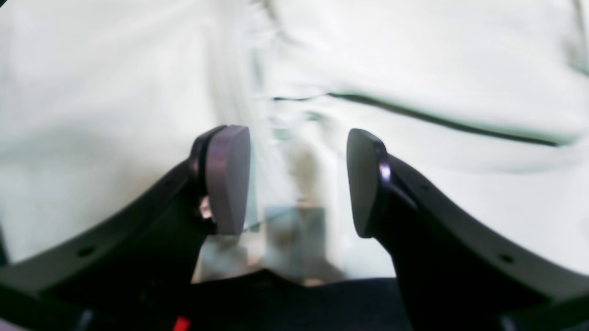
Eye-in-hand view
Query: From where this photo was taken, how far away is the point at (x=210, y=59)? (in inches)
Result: 6.0 inches
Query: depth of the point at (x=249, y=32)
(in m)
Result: 0.148 meters
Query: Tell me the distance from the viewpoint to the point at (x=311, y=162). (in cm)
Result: 15.0 centimeters
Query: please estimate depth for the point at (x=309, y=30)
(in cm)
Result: 14.7 centimeters
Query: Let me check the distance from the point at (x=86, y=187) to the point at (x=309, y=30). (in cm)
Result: 17.2 centimeters
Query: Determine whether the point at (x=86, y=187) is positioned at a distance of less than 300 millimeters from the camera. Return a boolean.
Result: true
